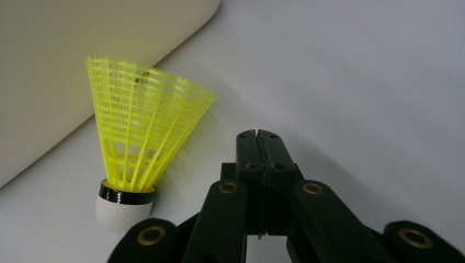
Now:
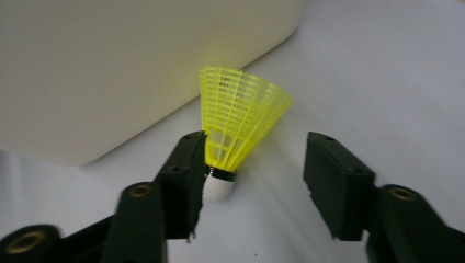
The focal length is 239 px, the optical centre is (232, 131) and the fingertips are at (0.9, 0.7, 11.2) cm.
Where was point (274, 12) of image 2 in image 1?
out of view
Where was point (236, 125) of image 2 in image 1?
[140, 135]
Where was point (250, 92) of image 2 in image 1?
[152, 91]
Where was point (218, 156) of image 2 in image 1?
[124, 175]
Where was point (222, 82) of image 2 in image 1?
[112, 80]
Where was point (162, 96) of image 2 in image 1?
[51, 110]
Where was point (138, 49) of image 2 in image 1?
out of view
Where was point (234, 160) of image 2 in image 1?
[146, 177]
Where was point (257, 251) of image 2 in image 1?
out of view
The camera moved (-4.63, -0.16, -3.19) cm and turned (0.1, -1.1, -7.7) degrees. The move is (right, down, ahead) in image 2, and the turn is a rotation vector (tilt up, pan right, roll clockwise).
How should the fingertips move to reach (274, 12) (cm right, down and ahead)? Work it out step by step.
In image 1: out of view, so can't triangulate
Depth ≈ 16.5 cm
Right of the camera = (x - centre x) * depth / focal length = (274 - 232) * 16.5 / 239 = 2.9 cm
Down from the camera = (y - centre y) * depth / focal length = (12 - 131) * 16.5 / 239 = -8.2 cm
Offset = (right, down, depth) - fingertips = (2.9, -8.2, 16.5) - (0.9, 0.7, 11.2) = (2.0, -8.9, 5.3) cm
Would closing now pinch that exact spot? no
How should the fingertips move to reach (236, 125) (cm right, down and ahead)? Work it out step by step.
In image 1: (140, 135)
Lens distortion: small
With the camera's turn undone = (140, 135) rotated by (-0.1, 1.1, 7.7) degrees = (145, 123)
Disparity in x = 145 - 236 = -91 px
Pixels from centre = 145 - 232 = -87 px
Depth = (focal length * move right - pixels from centre * move ahead) / disparity = (239 * (-4.63) - (-87) * (-3.19)) / (-91) = (-1106.57 - 277.53) / (-91) = -1384.1 / (-91) = 15.2 cm
Right of the camera = (x - centre x) * depth / focal length = (236 - 232) * 15.2 / 239 = 0.3 cm
Down from the camera = (y - centre y) * depth / focal length = (125 - 131) * 15.2 / 239 = -0.4 cm
Offset = (right, down, depth) - fingertips = (0.3, -0.4, 15.2) - (0.9, 0.7, 11.2) = (-0.6, -1.1, 4.0) cm
Would closing now pinch that exact spot? no
